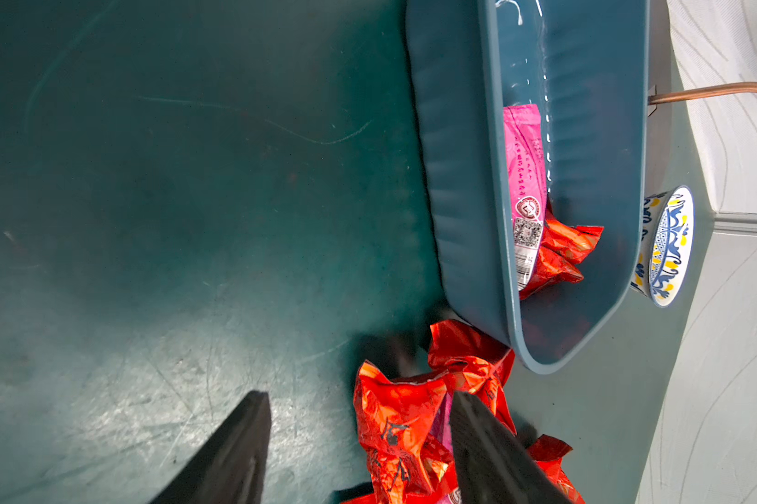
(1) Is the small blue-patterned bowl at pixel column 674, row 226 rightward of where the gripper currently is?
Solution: Yes
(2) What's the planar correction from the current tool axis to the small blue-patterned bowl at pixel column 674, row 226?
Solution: 35.6 cm right, 5.9 cm down
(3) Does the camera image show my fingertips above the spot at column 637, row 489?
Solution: Yes
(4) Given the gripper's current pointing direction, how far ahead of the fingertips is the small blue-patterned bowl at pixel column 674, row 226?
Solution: Approximately 25.6 cm
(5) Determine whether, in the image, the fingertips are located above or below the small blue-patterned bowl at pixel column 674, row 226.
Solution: Below
